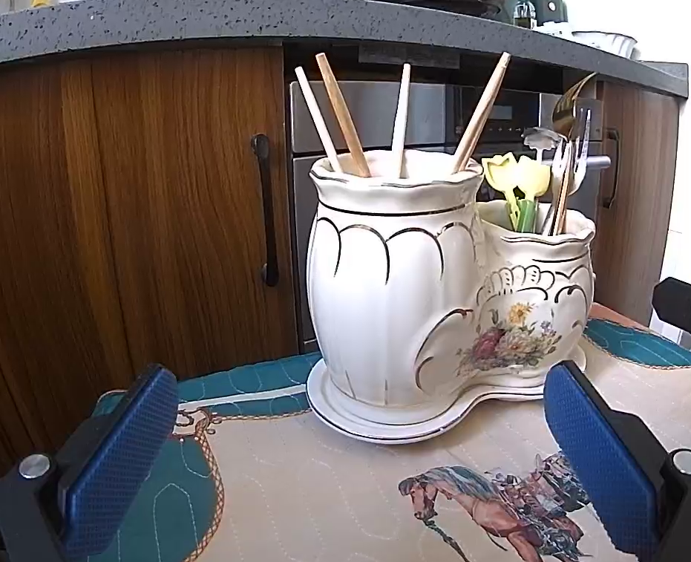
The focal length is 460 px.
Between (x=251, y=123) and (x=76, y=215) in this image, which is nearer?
(x=76, y=215)

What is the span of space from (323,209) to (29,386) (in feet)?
1.26

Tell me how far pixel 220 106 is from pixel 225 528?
35.3 cm

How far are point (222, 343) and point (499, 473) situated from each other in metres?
0.33

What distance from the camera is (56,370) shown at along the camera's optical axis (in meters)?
0.39

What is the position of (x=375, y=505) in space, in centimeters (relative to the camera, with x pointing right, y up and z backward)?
(1.5, -11.4, -21.0)

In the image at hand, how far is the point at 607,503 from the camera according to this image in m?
0.07

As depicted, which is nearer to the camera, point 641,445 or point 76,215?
point 641,445

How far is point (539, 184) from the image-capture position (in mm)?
279

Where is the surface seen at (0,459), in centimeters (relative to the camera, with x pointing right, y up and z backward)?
(-38.8, -21.1, -37.8)

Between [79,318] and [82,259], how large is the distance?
5.9 cm

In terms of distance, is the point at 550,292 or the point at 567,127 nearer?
the point at 550,292

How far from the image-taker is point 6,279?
0.34 m

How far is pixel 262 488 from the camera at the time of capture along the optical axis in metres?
0.22

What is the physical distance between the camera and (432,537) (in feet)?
0.62

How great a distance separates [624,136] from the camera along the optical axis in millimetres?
757

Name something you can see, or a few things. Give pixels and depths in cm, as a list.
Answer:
- spoon (567, 151): 27.2 cm
- white ceramic double holder (437, 299): 20.3 cm
- horse-print cloth (363, 537): 19.2 cm

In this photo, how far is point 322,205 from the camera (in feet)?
0.71
